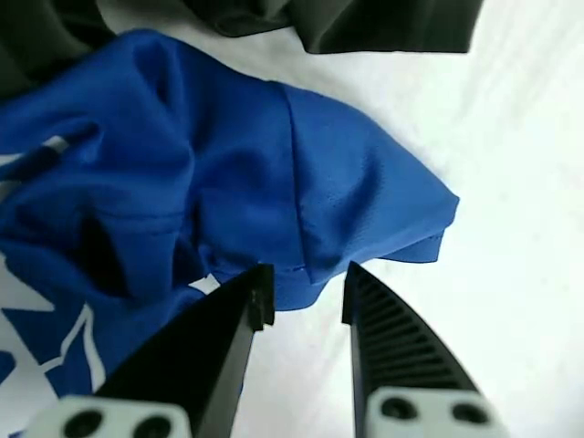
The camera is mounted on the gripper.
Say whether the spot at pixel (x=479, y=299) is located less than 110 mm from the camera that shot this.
no
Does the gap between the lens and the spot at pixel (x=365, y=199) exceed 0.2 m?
no
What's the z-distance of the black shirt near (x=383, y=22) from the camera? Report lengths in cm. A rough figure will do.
12 cm
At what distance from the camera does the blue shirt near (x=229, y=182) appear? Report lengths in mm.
123 mm
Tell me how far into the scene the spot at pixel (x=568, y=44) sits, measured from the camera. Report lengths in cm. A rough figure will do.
14 cm
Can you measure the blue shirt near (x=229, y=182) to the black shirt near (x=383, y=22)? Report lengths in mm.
63 mm
